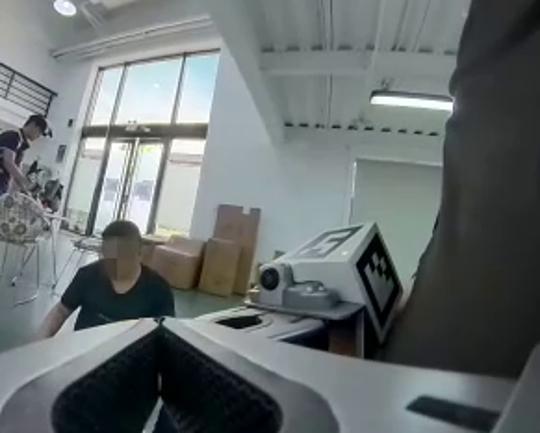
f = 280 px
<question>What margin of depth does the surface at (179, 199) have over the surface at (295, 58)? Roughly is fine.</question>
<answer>Just about 2.4 m.</answer>
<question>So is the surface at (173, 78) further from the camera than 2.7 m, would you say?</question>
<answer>Yes.</answer>
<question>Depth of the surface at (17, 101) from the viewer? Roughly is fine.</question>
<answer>Around 4.0 m.</answer>
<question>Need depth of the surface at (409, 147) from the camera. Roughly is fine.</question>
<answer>Estimated at 4.2 m.</answer>
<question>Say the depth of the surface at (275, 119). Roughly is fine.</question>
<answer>Its depth is about 3.6 m.</answer>
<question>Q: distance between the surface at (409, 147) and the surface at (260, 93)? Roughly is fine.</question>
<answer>Roughly 2.5 m in a straight line.</answer>
